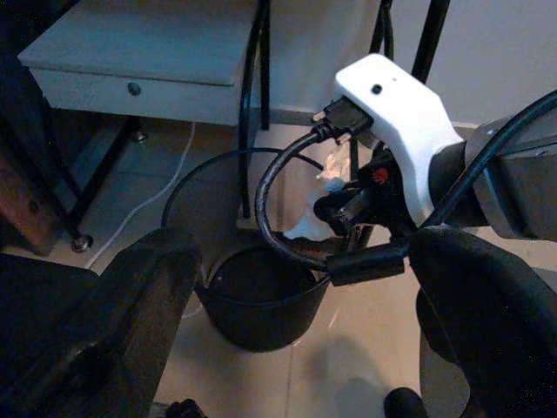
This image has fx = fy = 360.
Operator: From this vantage point, how far off is the spot at pixel (255, 387), in centimeters? Leave out the unit.
Robot: 62.5
Operator: How far into the scene is the spot at pixel (127, 361), counting from the camera, in centimeters? Leave out the unit.
Robot: 6.1
Operator: From the camera's point of view, is the spot at pixel (204, 58) or the spot at pixel (81, 156) farther away?
Robot: spot at pixel (81, 156)
Operator: the camera and the spot at pixel (426, 63) less than 20 cm apart? Return a boolean.
Robot: false
Operator: Seen from the camera, which is farther off, the spot at pixel (420, 265) or the spot at pixel (372, 128)?
Robot: spot at pixel (372, 128)
